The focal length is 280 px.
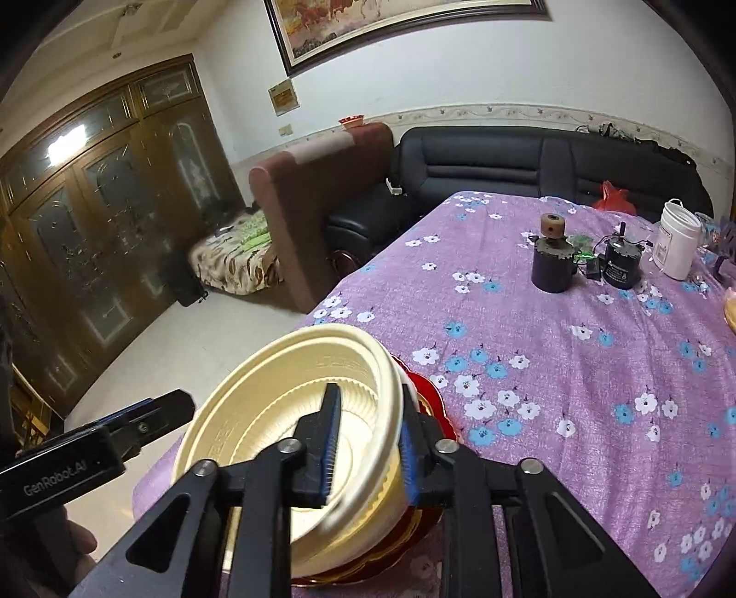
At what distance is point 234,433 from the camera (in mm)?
168

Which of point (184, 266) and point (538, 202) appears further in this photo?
point (184, 266)

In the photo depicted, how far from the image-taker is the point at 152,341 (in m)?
2.086

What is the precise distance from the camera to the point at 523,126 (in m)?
1.096

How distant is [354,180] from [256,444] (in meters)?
1.538

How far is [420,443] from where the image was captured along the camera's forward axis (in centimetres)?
8.0

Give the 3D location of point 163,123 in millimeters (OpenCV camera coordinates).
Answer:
(-2126, -2056, 1870)

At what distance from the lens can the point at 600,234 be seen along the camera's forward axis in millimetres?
368

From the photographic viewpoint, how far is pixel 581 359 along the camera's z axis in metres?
0.229

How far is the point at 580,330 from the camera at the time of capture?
0.254 metres

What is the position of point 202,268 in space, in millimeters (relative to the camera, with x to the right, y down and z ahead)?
(-1431, -432, 2186)

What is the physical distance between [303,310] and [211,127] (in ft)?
8.595

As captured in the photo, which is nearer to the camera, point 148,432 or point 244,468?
point 244,468

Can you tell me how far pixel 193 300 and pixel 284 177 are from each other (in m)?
1.875

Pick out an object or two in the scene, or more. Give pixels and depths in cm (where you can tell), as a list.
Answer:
- purple counter (575, 368): 22.5 cm
- dark cup (554, 266): 29.3 cm
- white jar (678, 247)

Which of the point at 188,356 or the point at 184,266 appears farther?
the point at 184,266

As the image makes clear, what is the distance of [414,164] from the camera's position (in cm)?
141.9

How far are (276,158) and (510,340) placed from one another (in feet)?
4.090
